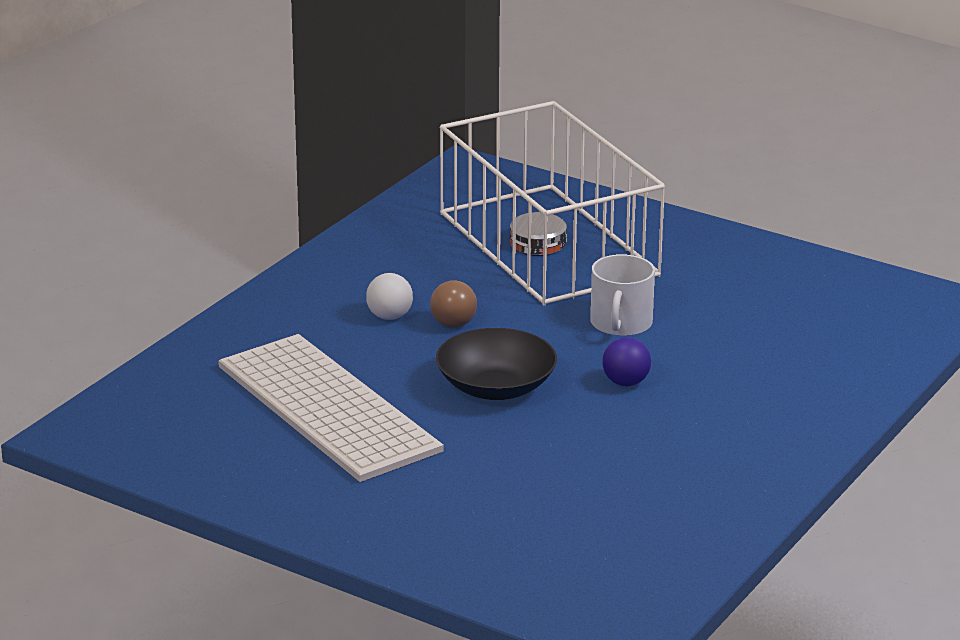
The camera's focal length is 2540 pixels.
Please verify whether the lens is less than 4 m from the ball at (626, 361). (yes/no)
Yes.
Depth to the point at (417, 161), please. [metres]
Approximately 4.90 m.
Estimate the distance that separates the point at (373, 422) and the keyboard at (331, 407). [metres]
Looks like 0.07 m.
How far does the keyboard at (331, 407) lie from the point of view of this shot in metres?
Roughly 3.39 m.
